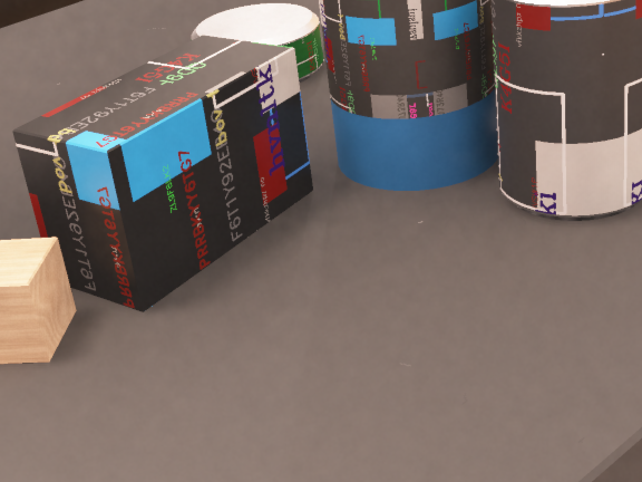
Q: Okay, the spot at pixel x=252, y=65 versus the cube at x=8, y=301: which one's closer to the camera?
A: The cube at x=8, y=301.
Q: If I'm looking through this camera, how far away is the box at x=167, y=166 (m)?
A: 0.488 m.
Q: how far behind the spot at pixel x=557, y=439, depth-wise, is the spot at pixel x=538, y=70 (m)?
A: 0.097 m.
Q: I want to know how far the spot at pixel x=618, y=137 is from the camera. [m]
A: 0.499 m.
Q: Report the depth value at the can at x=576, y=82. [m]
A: 0.485 m.
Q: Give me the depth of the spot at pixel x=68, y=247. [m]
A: 0.507 m.
